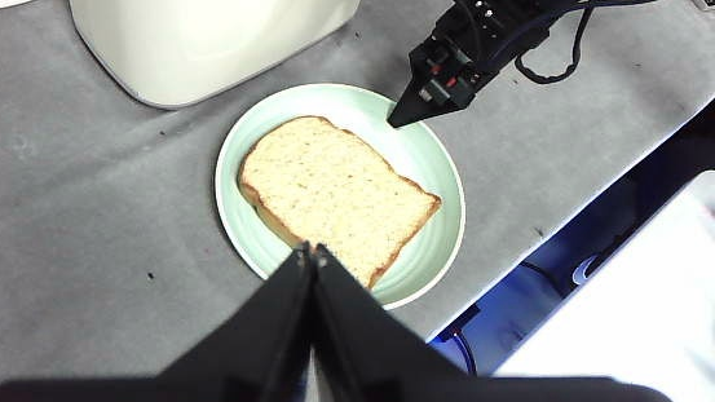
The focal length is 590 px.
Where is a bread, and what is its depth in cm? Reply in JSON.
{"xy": [314, 181], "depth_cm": 46.4}
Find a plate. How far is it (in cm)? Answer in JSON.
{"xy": [411, 149], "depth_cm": 50.7}
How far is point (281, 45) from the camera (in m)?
0.503
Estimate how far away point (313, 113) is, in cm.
50.9
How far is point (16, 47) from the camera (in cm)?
50.3
